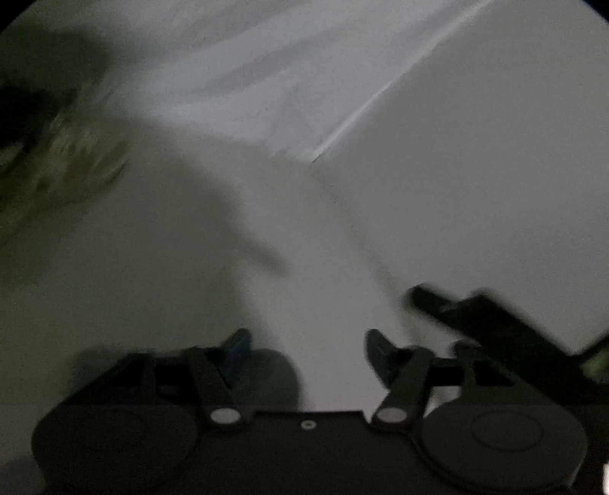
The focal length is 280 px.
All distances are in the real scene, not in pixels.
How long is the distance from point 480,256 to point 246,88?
0.56m

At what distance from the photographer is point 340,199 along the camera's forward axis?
656 millimetres

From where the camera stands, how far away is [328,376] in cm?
34.0

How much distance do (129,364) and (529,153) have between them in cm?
65.3

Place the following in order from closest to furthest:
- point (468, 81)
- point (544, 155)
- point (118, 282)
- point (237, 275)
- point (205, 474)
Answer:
point (205, 474)
point (118, 282)
point (237, 275)
point (544, 155)
point (468, 81)

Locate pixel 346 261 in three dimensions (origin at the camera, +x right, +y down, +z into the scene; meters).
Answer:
(0.063, -0.005, 0.520)

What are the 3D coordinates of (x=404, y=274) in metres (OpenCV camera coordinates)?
(0.207, 0.024, 0.610)

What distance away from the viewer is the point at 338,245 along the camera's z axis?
0.53m

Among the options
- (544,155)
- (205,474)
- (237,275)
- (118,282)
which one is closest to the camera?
(205,474)

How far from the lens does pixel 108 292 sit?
0.21 metres

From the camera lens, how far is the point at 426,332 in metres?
0.57

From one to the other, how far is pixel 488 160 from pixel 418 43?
289mm

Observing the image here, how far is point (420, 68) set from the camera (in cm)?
49.3

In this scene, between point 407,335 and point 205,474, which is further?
point 407,335

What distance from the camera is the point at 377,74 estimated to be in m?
0.49

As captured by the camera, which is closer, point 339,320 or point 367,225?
point 339,320

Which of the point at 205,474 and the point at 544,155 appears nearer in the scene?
the point at 205,474

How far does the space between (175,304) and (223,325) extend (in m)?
0.06

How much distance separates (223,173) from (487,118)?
1.777 feet

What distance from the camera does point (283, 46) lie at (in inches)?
14.81

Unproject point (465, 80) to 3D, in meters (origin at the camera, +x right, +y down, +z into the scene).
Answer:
(0.351, -0.419, 0.474)

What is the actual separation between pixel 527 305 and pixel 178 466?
1.965 feet

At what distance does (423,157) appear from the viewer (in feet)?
1.86
